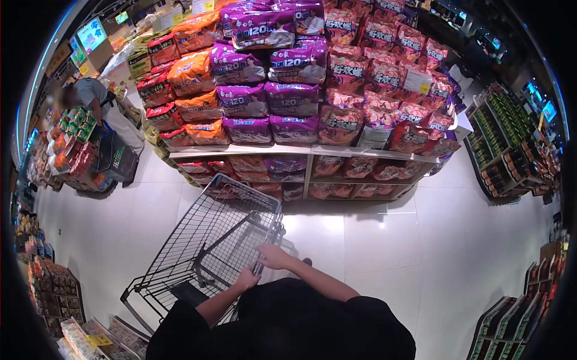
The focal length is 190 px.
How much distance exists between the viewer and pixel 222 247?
1.022 m

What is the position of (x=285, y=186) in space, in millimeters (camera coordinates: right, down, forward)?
(-52, -7, 1287)

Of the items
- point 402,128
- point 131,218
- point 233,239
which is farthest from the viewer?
point 131,218

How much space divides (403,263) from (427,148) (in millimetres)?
1122

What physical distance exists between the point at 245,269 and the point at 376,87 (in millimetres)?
936

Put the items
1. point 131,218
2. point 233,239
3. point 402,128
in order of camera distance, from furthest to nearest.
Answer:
point 131,218 > point 233,239 > point 402,128

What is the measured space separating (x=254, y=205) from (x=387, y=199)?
1176mm

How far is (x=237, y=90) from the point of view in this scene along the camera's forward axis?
632 mm

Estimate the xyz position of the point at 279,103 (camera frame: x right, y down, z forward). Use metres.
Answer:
(-0.055, -0.334, 0.685)

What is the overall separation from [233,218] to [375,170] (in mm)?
911

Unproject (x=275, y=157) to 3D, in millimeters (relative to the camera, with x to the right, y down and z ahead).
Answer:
(-89, -153, 940)

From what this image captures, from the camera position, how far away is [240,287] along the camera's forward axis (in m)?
0.559

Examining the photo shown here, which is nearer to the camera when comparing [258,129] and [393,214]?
[258,129]

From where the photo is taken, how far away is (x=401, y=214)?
5.035ft

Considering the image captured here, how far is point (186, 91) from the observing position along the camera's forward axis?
624mm

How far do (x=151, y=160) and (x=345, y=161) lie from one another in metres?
2.165

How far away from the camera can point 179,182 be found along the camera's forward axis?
174.5 cm

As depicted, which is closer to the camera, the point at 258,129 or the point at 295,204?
the point at 258,129

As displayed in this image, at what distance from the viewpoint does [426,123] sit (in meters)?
0.729

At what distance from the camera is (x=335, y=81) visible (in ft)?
2.246

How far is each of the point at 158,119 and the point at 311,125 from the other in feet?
2.391

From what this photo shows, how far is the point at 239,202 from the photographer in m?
1.093

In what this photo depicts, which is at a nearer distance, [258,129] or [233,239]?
[258,129]
